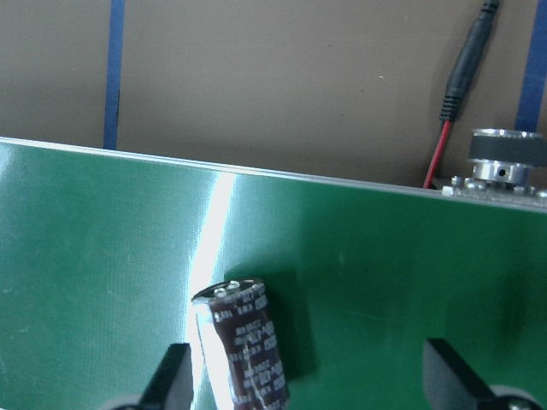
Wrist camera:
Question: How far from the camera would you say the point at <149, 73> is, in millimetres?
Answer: ~252 millimetres.

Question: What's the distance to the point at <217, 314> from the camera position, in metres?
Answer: ~0.156 metres.

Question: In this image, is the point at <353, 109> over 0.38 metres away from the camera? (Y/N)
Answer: N.

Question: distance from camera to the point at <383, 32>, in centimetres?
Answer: ~21.1 centimetres.

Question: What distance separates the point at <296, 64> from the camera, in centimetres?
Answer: ~22.5 centimetres.

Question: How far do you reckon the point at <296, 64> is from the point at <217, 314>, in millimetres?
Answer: ~146 millimetres.

